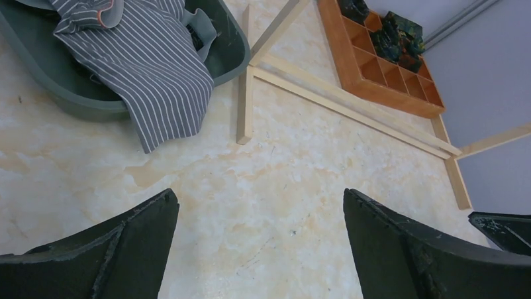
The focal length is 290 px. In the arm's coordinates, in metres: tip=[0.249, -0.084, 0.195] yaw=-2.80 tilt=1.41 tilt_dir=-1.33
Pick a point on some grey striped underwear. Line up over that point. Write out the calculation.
Grey striped underwear: pixel (138, 54)
Where the gripper would land: (167, 255)
Error right in the image ≈ -0.076 m
Error up in the image ≈ 0.193 m
Image right, in the arm's axes = (cos(yaw), sin(yaw)) = (cos(-2.80), sin(-2.80)) = (-0.942, -0.335)
Image up, in the arm's axes = (-sin(yaw), cos(yaw)) = (0.335, -0.942)
Move = error right * image right + error up * image up = -0.076 * (-0.942, -0.335) + 0.193 * (0.335, -0.942) = (0.136, -0.156) m
New position = tip + move = (0.249, -0.084) + (0.136, -0.156) = (0.385, -0.240) m
Length of the move = sqrt(0.136^2 + (-0.156)^2) = 0.207 m
Lined up before moving (within 0.02 m)? 0.207 >= 0.02, so no
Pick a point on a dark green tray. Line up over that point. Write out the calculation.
Dark green tray: pixel (86, 99)
Where the gripper would land: (167, 255)
Error right in the image ≈ -0.104 m
Error up in the image ≈ 0.108 m
Image right, in the arm's axes = (cos(yaw), sin(yaw)) = (cos(-2.80), sin(-2.80)) = (-0.942, -0.335)
Image up, in the arm's axes = (-sin(yaw), cos(yaw)) = (0.335, -0.942)
Move = error right * image right + error up * image up = -0.104 * (-0.942, -0.335) + 0.108 * (0.335, -0.942) = (0.134, -0.067) m
New position = tip + move = (0.249, -0.084) + (0.134, -0.067) = (0.383, -0.151) m
Length of the move = sqrt(0.134^2 + (-0.067)^2) = 0.150 m
Lined up before moving (within 0.02 m)? 0.150 >= 0.02, so no
